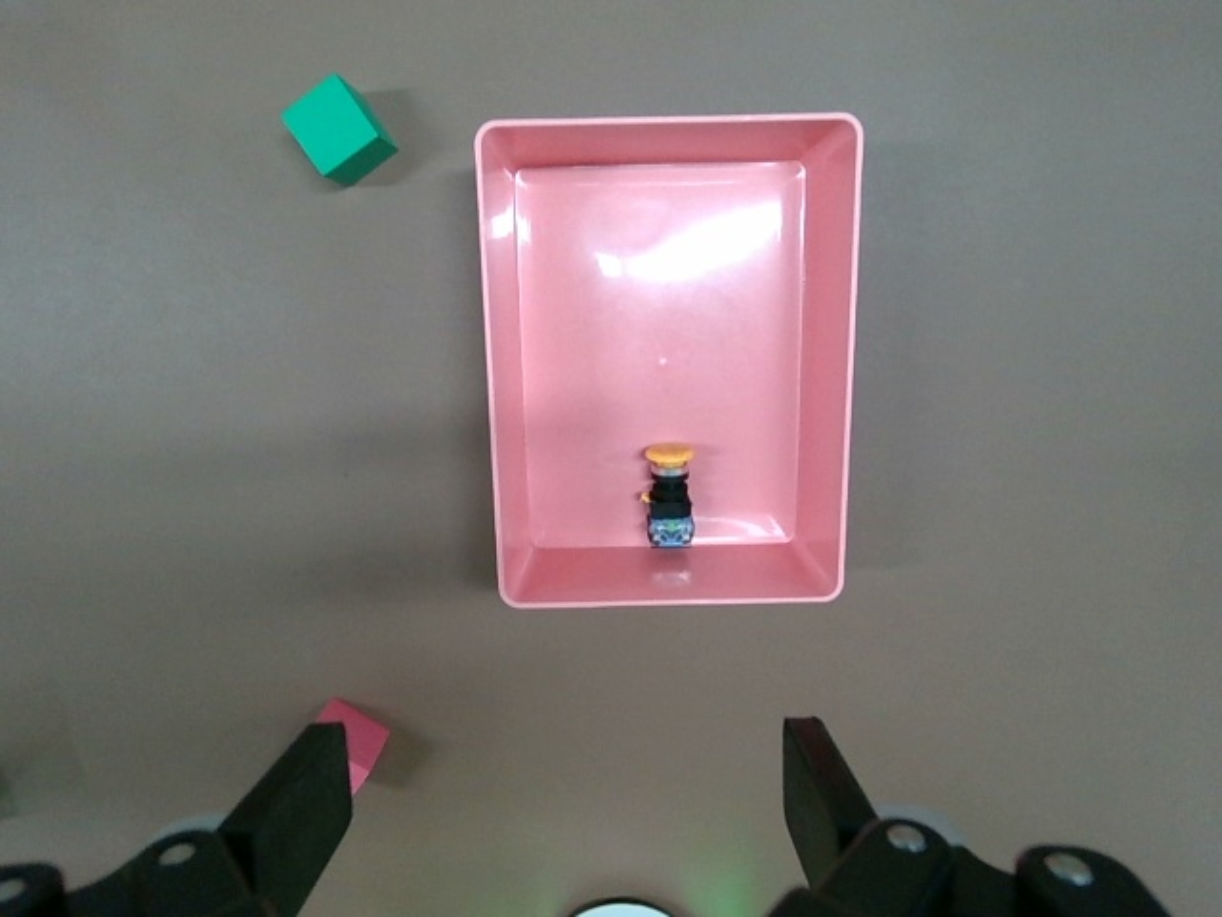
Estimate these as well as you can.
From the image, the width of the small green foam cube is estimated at 0.05 m.
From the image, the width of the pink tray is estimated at 0.25 m.
